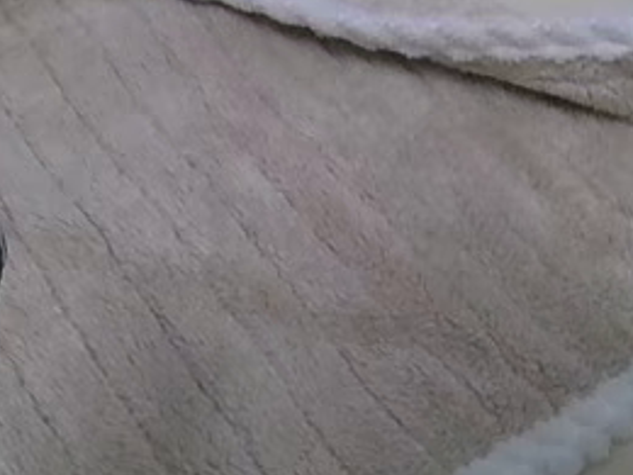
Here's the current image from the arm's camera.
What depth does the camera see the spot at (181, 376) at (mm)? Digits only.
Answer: 143
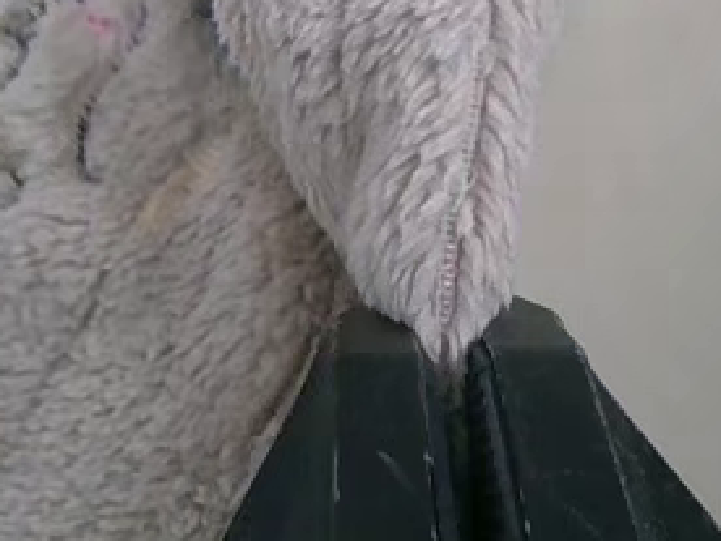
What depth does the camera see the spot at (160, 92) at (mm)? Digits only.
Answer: 103
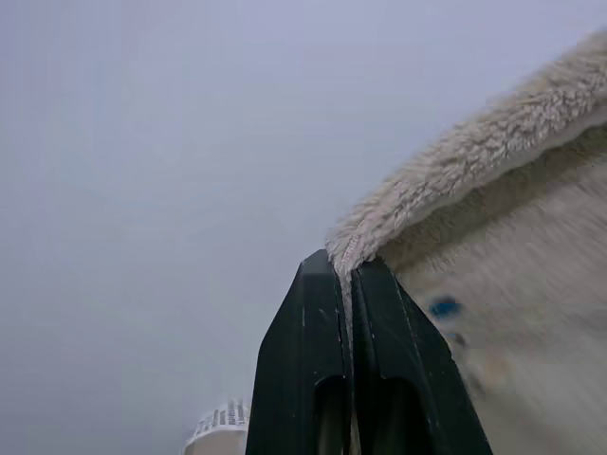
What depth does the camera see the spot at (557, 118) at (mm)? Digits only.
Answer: 78
